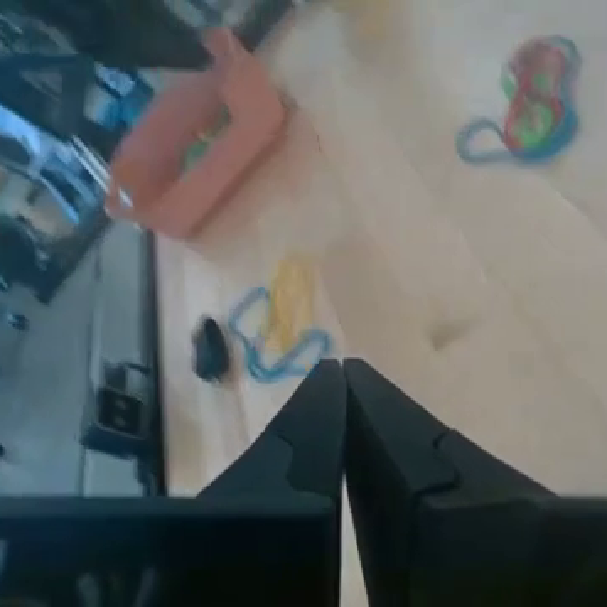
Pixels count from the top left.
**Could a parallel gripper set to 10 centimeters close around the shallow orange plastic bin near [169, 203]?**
nope

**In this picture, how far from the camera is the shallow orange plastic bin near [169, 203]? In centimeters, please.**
roughly 53.5 centimeters

